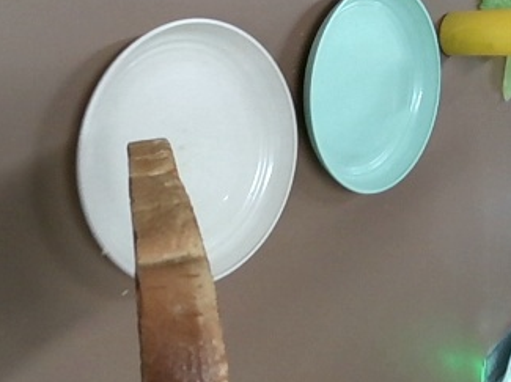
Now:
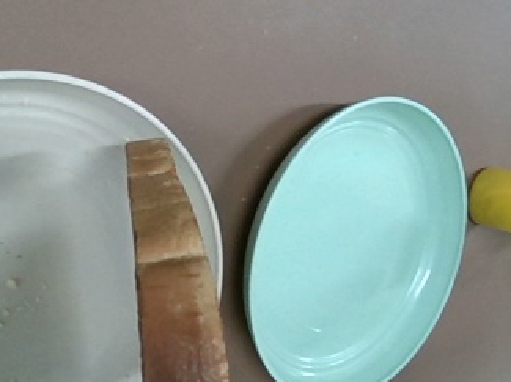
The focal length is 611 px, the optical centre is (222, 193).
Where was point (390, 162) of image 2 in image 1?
[380, 25]
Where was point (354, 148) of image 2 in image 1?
[355, 21]
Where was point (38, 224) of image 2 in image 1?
[191, 109]
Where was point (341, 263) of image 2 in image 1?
[362, 101]
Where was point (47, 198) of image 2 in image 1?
[193, 93]
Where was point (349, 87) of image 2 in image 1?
out of view
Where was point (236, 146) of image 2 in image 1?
[283, 38]
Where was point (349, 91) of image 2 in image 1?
out of view
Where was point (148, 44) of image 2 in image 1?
out of view
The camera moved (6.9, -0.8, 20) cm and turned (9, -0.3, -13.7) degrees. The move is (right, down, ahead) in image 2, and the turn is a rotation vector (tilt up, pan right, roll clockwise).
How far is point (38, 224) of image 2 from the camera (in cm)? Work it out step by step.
Same point in image 1: (191, 109)
Lens distortion: small
Corrected for the turn = (191, 109) rotated by (-9, 0.3, 13.7) degrees = (204, 200)
Shift in x = 204 - 38 = 166 px
Pixels from centre = 204 - 222 = -18 px
Depth = (focal length · move right - pixels from centre · move ahead) / shift = (611 · 6.9 - (-18) · 20) / 166 = (4215.9 - (-360)) / 166 = 4575.9 / 166 = 27.6 cm
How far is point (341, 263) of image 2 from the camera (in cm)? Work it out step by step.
Same point in image 1: (362, 101)
Lens distortion: small
Corrected for the turn = (362, 101) rotated by (-9, 0.3, 13.7) degrees = (371, 233)
Shift in x = 371 - 341 = 30 px
Pixels from centre = 371 - 222 = 149 px
Depth = (focal length · move right - pixels from centre · move ahead) / shift = (611 · 6.9 - 149 · 20) / 30 = (4215.9 - 2980) / 30 = 1235.9 / 30 = 41.2 cm
